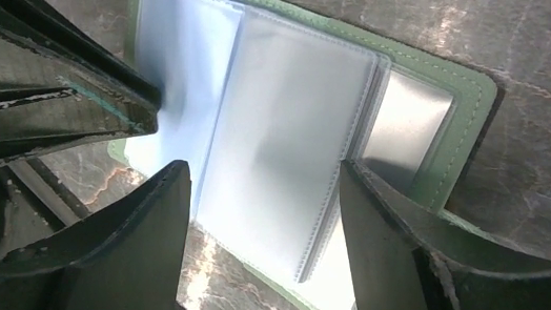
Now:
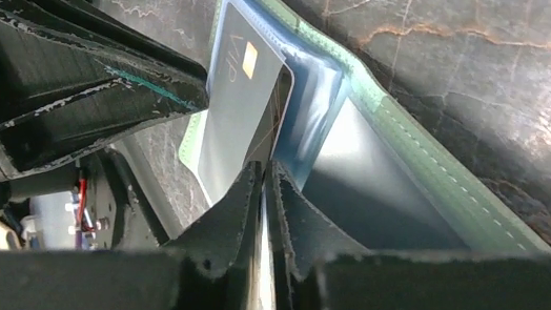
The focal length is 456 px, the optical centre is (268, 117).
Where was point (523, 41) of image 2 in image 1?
out of view
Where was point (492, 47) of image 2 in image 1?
out of view
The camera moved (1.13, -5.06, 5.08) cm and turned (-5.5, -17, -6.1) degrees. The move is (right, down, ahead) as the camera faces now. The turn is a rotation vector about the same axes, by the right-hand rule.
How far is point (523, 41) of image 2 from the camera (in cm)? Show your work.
Match in image 1: out of view, so can't triangulate
Depth by eye ≈ 9.4 cm
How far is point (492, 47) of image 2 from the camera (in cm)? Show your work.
Match in image 1: out of view, so can't triangulate
Depth by eye ≈ 10.0 cm
